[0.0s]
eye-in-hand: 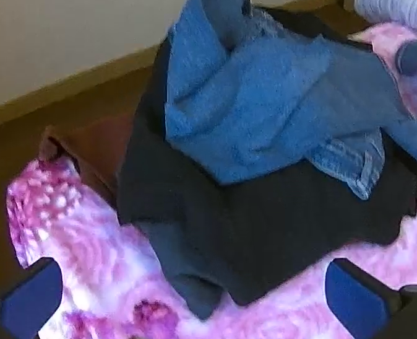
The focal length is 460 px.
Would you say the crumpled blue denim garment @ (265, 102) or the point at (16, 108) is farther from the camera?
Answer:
The point at (16, 108)
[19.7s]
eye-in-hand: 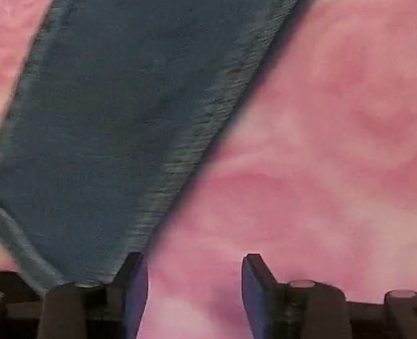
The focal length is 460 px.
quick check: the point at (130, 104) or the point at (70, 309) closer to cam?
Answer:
The point at (70, 309)
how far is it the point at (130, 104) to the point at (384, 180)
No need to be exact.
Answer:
135 mm
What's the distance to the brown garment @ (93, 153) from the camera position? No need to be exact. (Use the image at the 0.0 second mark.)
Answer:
618 mm
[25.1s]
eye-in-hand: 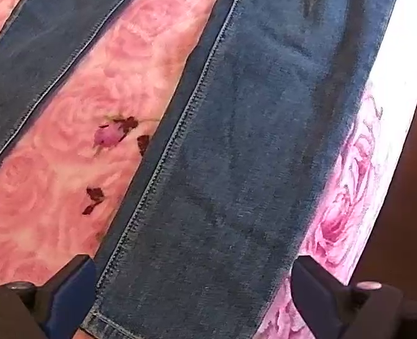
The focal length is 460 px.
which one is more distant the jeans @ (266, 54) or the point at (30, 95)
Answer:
The point at (30, 95)
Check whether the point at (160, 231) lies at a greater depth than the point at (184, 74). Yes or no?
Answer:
No
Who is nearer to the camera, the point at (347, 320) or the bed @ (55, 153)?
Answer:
The point at (347, 320)
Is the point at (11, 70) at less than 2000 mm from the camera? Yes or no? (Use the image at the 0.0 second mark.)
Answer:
Yes
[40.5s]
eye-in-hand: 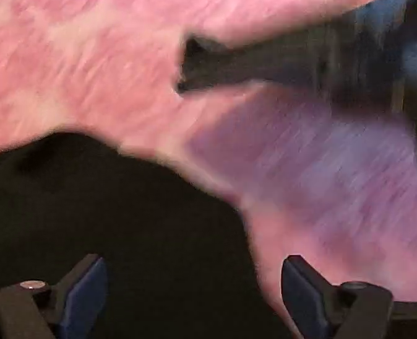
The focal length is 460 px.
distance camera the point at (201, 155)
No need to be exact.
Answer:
335 mm
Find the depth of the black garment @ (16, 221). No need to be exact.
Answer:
297 mm
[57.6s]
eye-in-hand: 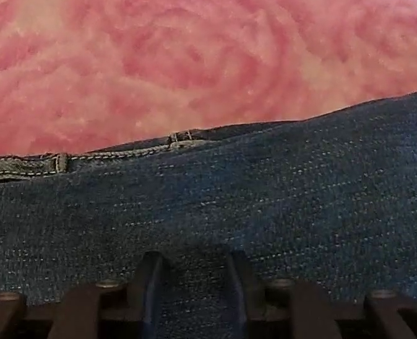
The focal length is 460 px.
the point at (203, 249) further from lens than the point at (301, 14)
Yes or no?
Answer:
No
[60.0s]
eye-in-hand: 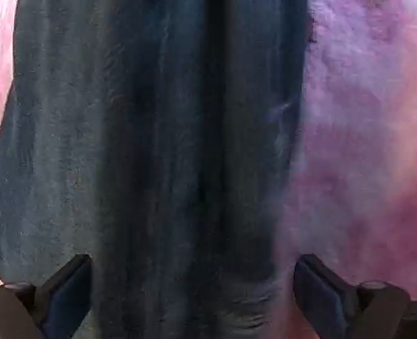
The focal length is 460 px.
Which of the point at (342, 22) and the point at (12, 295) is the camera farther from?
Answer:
The point at (342, 22)
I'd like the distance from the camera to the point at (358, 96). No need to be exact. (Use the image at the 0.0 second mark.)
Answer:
622 mm
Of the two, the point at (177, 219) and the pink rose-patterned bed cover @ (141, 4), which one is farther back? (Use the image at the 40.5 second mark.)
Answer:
The pink rose-patterned bed cover @ (141, 4)
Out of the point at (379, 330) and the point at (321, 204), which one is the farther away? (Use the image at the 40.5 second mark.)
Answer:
The point at (321, 204)
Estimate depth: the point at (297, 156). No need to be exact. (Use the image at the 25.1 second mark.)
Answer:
379 mm
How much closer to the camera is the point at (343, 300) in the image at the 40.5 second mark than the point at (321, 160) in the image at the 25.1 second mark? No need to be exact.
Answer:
272 mm
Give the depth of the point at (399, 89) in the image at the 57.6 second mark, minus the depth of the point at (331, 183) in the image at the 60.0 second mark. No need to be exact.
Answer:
65 mm
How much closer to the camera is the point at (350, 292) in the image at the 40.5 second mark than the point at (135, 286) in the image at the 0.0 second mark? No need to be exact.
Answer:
430 mm
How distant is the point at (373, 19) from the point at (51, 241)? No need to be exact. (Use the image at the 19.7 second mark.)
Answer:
208 mm
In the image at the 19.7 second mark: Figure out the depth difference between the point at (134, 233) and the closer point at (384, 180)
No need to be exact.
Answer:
49 mm
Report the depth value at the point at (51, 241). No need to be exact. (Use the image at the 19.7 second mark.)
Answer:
256 mm
